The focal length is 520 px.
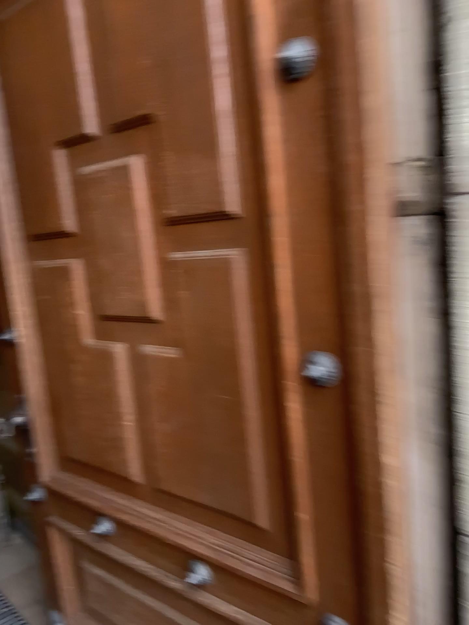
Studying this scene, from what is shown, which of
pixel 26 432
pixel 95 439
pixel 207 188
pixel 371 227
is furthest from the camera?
pixel 26 432

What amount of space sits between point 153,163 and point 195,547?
88 centimetres

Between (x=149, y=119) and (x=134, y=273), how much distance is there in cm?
34

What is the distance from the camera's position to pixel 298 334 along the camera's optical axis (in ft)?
3.09

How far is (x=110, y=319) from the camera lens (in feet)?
4.38

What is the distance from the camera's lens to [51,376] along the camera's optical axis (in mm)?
1558

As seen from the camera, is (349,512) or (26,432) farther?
(26,432)

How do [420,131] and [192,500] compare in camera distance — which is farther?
[192,500]

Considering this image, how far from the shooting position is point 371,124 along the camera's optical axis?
761 millimetres

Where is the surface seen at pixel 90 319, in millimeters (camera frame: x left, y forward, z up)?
(382, 1377, -24)

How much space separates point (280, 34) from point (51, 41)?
695mm

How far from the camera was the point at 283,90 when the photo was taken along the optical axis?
0.87 meters

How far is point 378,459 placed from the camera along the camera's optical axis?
2.78 ft

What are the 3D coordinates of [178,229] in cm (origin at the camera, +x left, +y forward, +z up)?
(12, 112, 17)

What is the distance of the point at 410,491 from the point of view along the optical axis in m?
0.88

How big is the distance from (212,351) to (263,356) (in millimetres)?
128

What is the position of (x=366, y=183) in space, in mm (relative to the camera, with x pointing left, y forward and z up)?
(-194, 773, 189)

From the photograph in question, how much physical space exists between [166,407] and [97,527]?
0.54m

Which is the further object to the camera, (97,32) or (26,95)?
(26,95)

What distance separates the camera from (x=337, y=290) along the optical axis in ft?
2.92

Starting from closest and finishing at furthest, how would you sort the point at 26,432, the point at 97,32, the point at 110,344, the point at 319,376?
the point at 319,376 → the point at 97,32 → the point at 110,344 → the point at 26,432

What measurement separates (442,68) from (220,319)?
588 millimetres

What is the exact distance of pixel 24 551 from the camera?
2.62 m
